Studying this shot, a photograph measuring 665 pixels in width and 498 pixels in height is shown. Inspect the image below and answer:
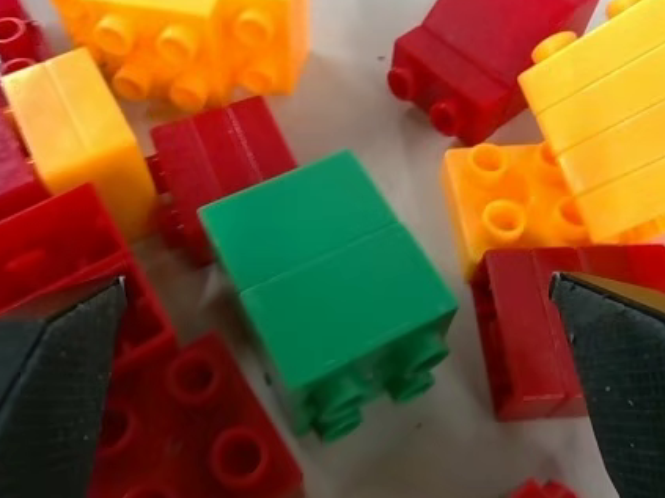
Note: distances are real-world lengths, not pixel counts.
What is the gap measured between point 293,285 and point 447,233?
0.053 m

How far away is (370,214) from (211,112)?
0.162 ft

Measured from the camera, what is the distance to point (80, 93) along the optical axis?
12.3 cm

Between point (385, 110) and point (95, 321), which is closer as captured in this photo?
point (95, 321)

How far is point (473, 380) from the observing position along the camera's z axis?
0.127 metres

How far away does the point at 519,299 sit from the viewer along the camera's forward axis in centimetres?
11.8

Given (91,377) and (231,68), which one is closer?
(91,377)

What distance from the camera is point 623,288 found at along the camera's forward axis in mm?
89

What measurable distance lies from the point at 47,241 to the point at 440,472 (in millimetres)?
86

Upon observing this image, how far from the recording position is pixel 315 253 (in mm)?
107

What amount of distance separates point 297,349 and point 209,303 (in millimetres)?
40

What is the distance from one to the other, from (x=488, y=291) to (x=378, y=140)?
54 millimetres

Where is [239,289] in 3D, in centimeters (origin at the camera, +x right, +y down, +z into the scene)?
(-1.6, 0.7, 10.3)

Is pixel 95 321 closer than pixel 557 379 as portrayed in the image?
Yes

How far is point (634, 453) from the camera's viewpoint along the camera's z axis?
0.263ft

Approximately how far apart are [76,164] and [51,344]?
5.3 cm

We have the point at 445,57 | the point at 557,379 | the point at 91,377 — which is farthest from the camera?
the point at 445,57

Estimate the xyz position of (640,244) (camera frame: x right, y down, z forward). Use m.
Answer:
(0.062, -0.001, 0.125)

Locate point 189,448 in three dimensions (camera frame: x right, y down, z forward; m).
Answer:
(-0.023, 0.033, 0.100)

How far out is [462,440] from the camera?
4.76 inches

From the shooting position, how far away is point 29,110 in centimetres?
12.0

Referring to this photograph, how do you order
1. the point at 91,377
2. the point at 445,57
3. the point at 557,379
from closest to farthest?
the point at 91,377
the point at 557,379
the point at 445,57

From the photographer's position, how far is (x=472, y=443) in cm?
12.1
